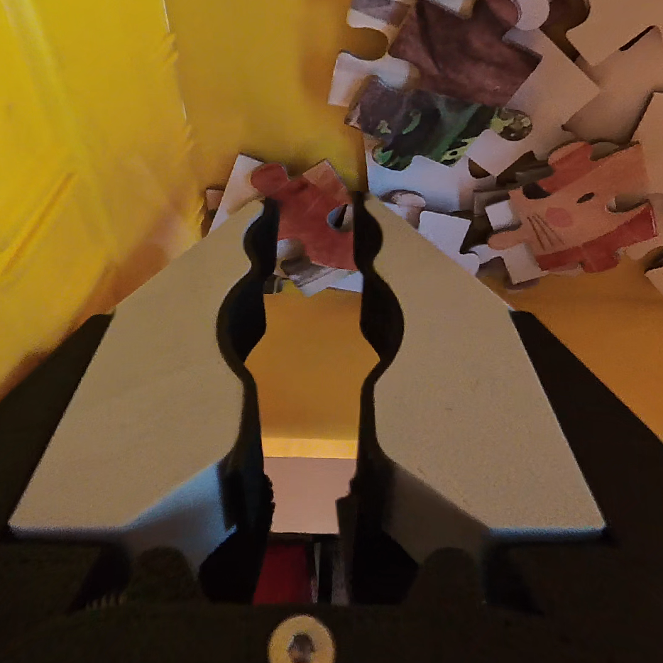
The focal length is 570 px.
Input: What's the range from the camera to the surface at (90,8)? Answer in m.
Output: Approximately 0.089 m.
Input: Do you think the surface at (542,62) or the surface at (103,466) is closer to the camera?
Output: The surface at (103,466).
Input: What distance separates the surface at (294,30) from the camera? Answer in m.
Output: Approximately 0.119 m.
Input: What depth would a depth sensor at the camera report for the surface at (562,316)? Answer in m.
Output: Approximately 0.181 m.
